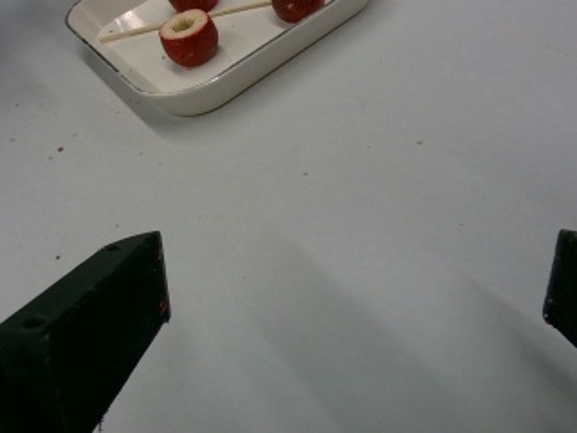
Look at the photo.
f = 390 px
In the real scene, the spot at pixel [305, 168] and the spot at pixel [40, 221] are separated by 116 millimeters, point to point.
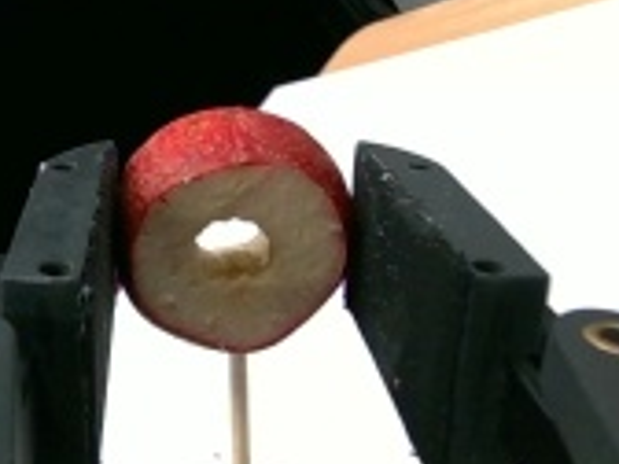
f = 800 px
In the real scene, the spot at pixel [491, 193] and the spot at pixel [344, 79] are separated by 219 millimeters, point to point.
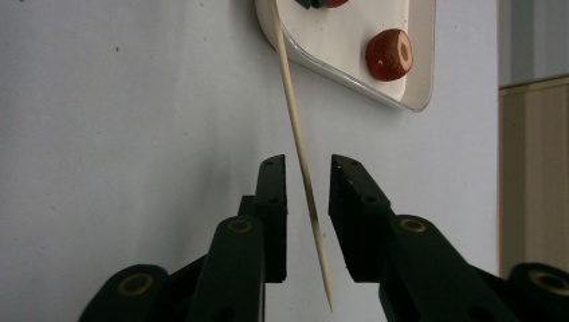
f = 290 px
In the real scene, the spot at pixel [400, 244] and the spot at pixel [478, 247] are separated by 319 millimeters, point to point.
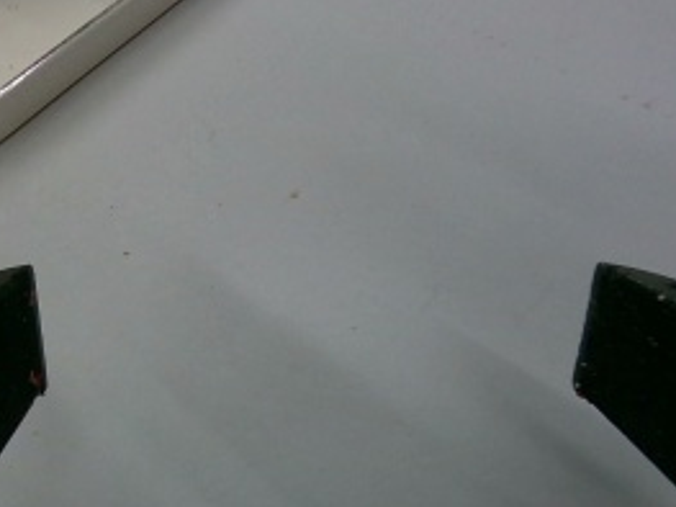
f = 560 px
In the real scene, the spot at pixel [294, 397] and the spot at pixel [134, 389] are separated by 36 millimeters, point to point.
